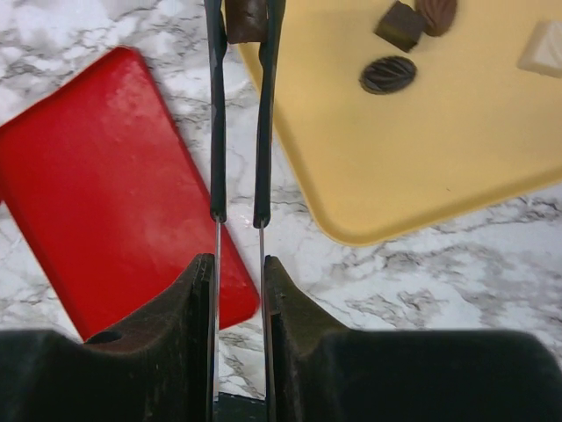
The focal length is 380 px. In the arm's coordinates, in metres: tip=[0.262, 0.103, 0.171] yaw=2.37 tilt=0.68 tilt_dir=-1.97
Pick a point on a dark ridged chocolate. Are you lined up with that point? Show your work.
Dark ridged chocolate: at (442, 19)
Going straight down, the gripper lands at: (303, 193)
Offset right in the image ~ 0.084 m
Offset up in the image ~ 0.111 m
Image right, in the arm's axes = (cos(yaw), sin(yaw)) = (cos(2.37), sin(2.37)) = (-0.717, 0.697)
Image up, in the arm's axes = (-sin(yaw), cos(yaw)) = (-0.697, -0.717)
Move = offset right * image right + offset up * image up = 0.084 * (-0.717, 0.697) + 0.111 * (-0.697, -0.717) = (-0.138, -0.021) m
Goal = tip + move = (0.262, 0.103) + (-0.138, -0.021) = (0.124, 0.082) m
Distance to move = sqrt((-0.138)**2 + (-0.021)**2) = 0.140 m
Lined up (within 0.02 m)? 0.140 >= 0.02, so no
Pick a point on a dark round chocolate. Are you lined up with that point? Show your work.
Dark round chocolate: at (387, 75)
Going straight down, the gripper lands at: (303, 193)
Offset right in the image ~ 0.054 m
Offset up in the image ~ 0.081 m
Image right, in the arm's axes = (cos(yaw), sin(yaw)) = (cos(2.37), sin(2.37)) = (-0.717, 0.697)
Image up, in the arm's axes = (-sin(yaw), cos(yaw)) = (-0.697, -0.717)
Move = offset right * image right + offset up * image up = 0.054 * (-0.717, 0.697) + 0.081 * (-0.697, -0.717) = (-0.095, -0.020) m
Goal = tip + move = (0.262, 0.103) + (-0.095, -0.020) = (0.167, 0.083) m
Distance to move = sqrt((-0.095)**2 + (-0.020)**2) = 0.097 m
Lined up (within 0.02 m)? 0.097 >= 0.02, so no
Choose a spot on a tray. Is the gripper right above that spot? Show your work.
Tray: at (414, 156)
Going straight down, the gripper lands at: (303, 193)
Offset right in the image ~ 0.075 m
Offset up in the image ~ 0.027 m
Image right, in the arm's axes = (cos(yaw), sin(yaw)) = (cos(2.37), sin(2.37)) = (-0.717, 0.697)
Image up, in the arm's axes = (-sin(yaw), cos(yaw)) = (-0.697, -0.717)
Move = offset right * image right + offset up * image up = 0.075 * (-0.717, 0.697) + 0.027 * (-0.697, -0.717) = (-0.073, 0.033) m
Goal = tip + move = (0.262, 0.103) + (-0.073, 0.033) = (0.189, 0.136) m
Distance to move = sqrt((-0.073)**2 + 0.033**2) = 0.080 m
Lined up (within 0.02 m)? 0.080 >= 0.02, so no
